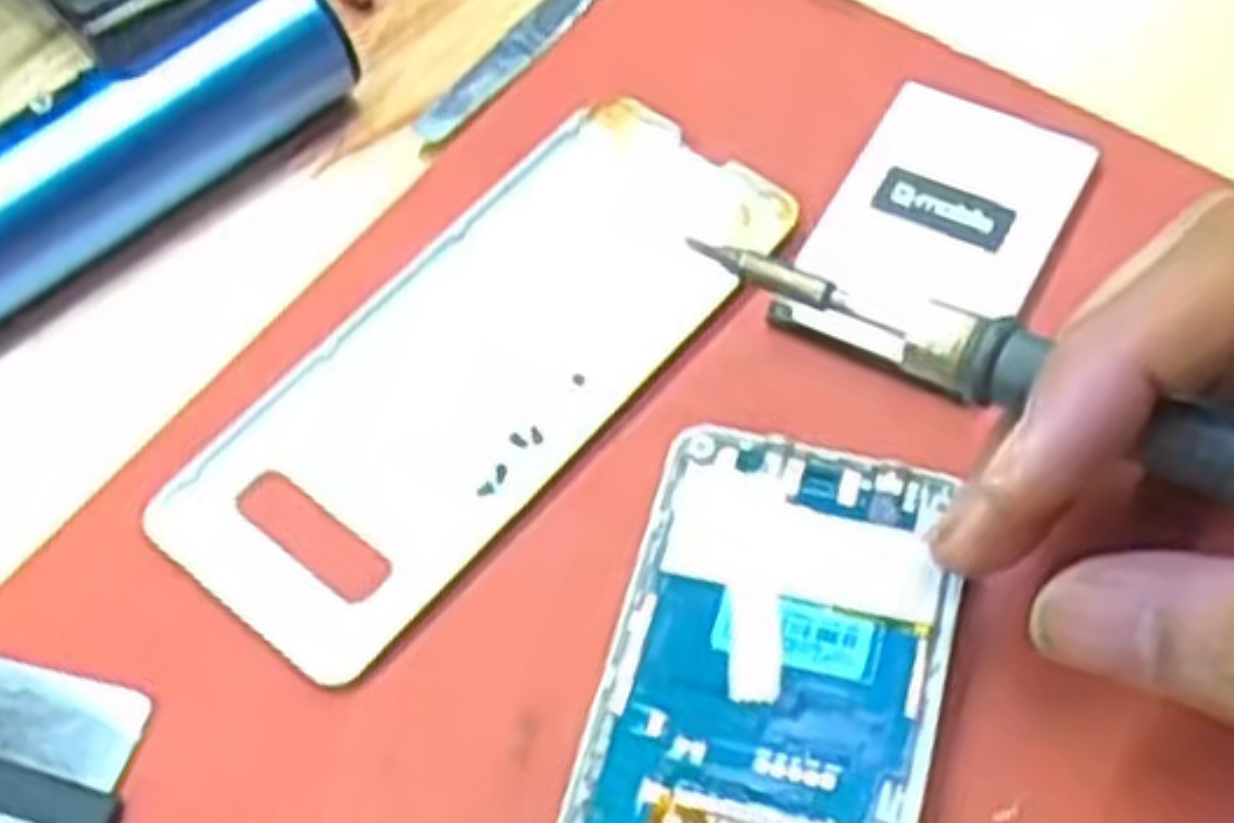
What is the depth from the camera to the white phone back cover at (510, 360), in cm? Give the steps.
Edge pixels: (691, 146), (230, 616)
Physical size across the view ≈ 11.6 cm
Size in pixels = √((691 − 230)² + (616 − 146)²) = 658 px
Focal length ≈ 1610 px
Depth = focal length × physical size / size in pixels = 1610 × 11.6 / 658 = 28.4 cm
